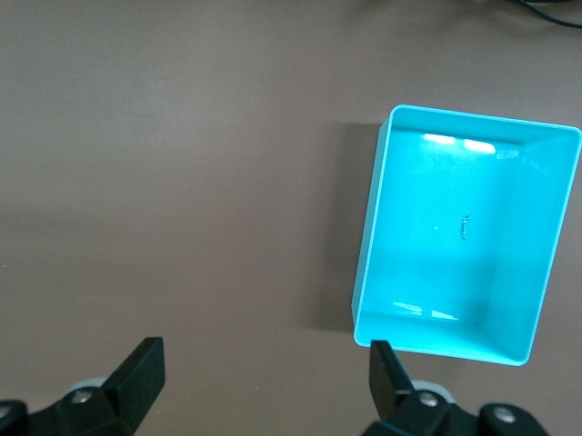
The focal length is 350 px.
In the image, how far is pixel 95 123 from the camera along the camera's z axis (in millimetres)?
546

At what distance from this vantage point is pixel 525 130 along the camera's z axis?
17.86 inches

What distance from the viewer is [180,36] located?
52.4 centimetres

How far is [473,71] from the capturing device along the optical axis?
0.521 meters

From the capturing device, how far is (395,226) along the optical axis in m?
0.556

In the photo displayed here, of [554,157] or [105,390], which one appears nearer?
[105,390]

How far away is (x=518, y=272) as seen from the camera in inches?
20.00

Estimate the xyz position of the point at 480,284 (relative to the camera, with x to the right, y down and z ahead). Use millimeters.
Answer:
(303, 106, 565)

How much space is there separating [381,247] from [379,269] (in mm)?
36

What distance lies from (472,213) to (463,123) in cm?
15.5

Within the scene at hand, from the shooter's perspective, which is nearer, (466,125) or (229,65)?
(466,125)

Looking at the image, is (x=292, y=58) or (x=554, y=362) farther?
(x=554, y=362)

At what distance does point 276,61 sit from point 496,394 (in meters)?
0.656

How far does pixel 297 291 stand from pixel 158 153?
311 mm

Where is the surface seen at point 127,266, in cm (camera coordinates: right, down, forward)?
(-27.3, 7.8, 57.8)

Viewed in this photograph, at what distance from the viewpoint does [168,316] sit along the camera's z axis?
58.8 centimetres

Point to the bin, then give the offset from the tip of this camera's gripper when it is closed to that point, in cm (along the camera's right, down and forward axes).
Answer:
[368,236], offset (11.4, -3.6, 32.0)

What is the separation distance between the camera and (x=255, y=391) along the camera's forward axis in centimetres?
60.4
